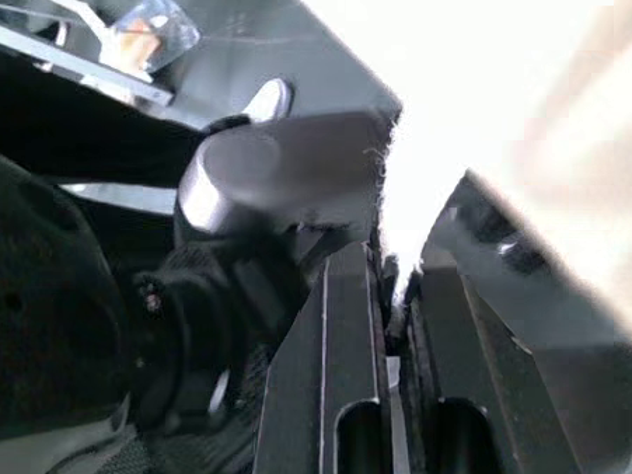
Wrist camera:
The distance between the camera and the spot at (370, 398) comes out to 7 cm.
Straight-line distance, the spot at (370, 398) to the spot at (456, 13): 15 cm.
Of the spot at (453, 4) and the spot at (266, 427), the one farther from the camera is the spot at (453, 4).
